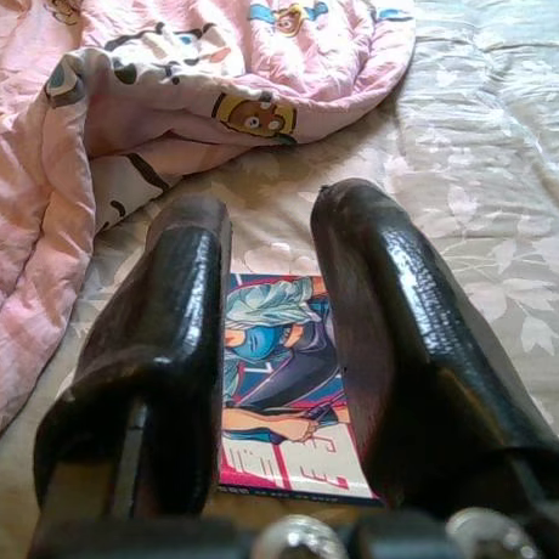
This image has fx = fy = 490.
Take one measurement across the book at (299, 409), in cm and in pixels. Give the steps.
Real span ≈ 14.5 cm
Edge pixels: (297, 497), (303, 276)
Span in pixels = √((303 - 297)² + (497 - 276)²) = 221 px
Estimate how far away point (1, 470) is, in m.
0.284
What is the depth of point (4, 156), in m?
0.371
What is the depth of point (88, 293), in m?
0.353
